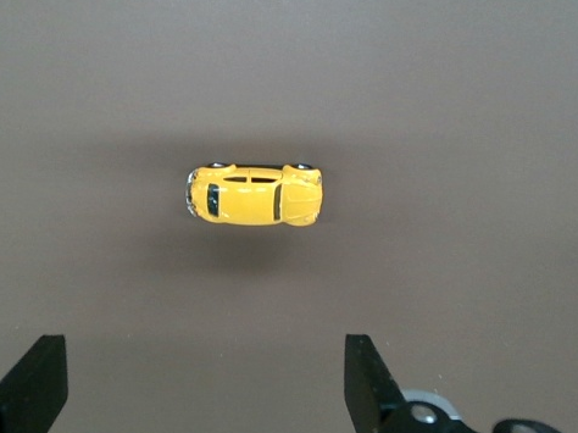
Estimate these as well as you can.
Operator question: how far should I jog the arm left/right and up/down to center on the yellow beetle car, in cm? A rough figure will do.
0 centimeters to the right, 2 centimeters up
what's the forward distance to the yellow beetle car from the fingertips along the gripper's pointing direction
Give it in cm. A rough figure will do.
20 centimeters
